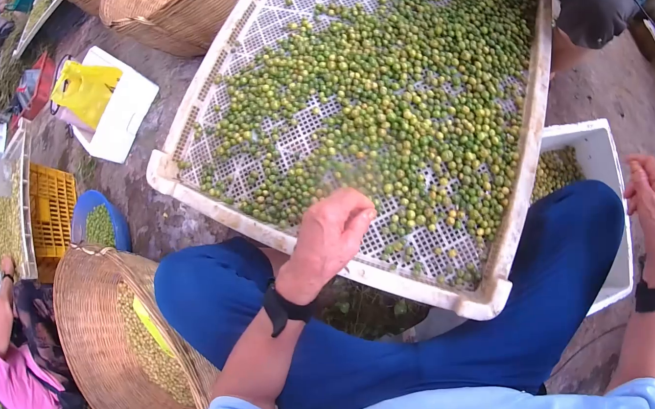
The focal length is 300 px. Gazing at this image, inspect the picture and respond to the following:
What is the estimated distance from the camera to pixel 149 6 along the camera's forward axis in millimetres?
709

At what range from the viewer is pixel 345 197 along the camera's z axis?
1.056 ft

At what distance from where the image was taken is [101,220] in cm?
81.3

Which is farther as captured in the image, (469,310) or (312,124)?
(312,124)

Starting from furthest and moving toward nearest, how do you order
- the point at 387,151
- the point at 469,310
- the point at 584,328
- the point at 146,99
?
1. the point at 146,99
2. the point at 584,328
3. the point at 387,151
4. the point at 469,310

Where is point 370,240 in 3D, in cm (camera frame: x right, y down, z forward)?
(6.1, 5.2, 42.7)

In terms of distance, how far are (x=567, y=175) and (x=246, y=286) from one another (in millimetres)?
759

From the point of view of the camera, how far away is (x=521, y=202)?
1.157ft

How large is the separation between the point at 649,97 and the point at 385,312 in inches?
43.16

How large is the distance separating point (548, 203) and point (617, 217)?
11.9 centimetres

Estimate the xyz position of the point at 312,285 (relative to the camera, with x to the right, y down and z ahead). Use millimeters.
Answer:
(-17, 84, 306)

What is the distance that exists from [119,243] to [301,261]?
745mm

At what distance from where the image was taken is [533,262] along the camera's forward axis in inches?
12.72

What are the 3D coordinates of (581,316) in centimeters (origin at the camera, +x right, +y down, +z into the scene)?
(34.0, 17.4, 28.7)

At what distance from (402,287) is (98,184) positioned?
3.566 feet

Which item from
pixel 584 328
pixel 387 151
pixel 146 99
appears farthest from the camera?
pixel 146 99

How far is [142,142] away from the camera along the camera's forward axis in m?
0.872

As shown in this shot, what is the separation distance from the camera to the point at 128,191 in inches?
33.79

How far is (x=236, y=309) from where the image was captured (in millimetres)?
369

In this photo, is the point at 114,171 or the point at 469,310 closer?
the point at 469,310

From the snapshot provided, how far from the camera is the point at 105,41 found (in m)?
0.961

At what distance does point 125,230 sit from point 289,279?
0.796 metres

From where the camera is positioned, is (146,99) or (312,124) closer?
(312,124)
